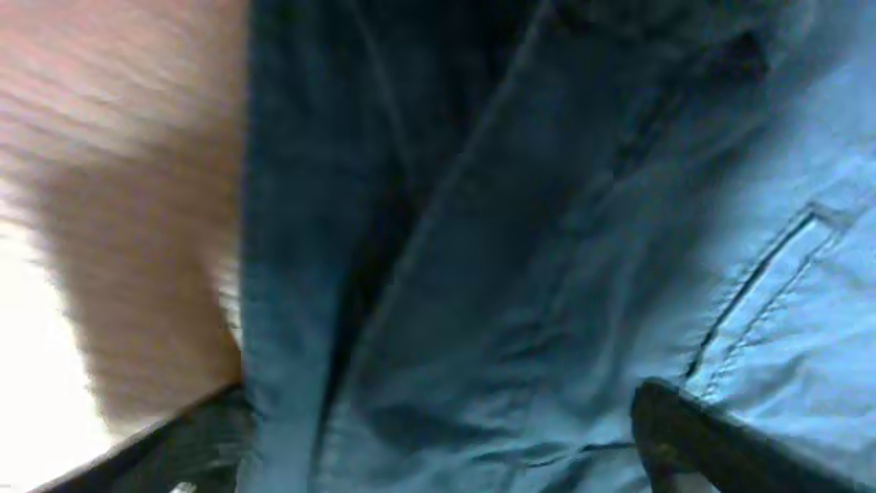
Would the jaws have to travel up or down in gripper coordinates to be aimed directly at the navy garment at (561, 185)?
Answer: The gripper should go up.
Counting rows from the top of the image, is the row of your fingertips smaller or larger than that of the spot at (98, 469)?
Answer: The row number is smaller for the fingertips.
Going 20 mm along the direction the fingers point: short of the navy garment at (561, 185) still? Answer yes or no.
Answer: yes
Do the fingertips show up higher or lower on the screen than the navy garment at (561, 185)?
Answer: In the photo, the fingertips appear lower than the navy garment at (561, 185).
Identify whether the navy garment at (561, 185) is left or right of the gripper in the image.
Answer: For the navy garment at (561, 185), it's right.
